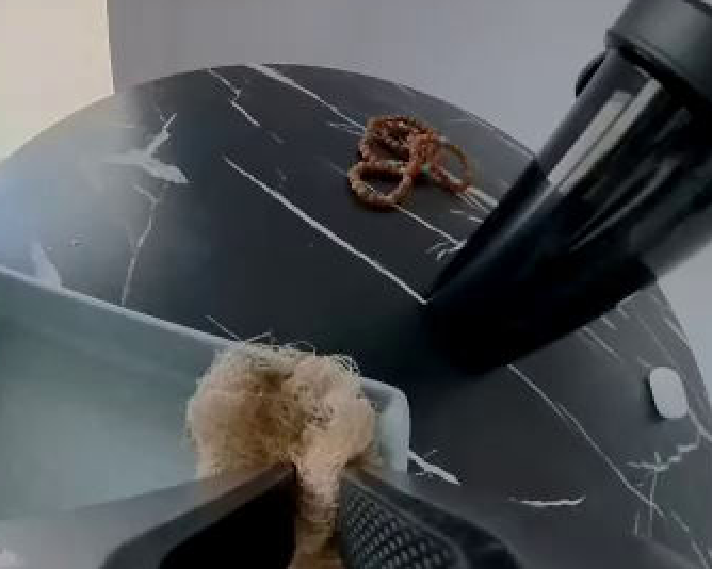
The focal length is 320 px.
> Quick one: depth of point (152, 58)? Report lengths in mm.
467 mm
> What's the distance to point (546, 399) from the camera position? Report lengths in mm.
197 mm
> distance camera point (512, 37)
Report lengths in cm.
58.9 cm
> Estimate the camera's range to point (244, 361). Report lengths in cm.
11.1 cm
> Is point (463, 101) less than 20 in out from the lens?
no
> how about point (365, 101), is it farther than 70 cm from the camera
no
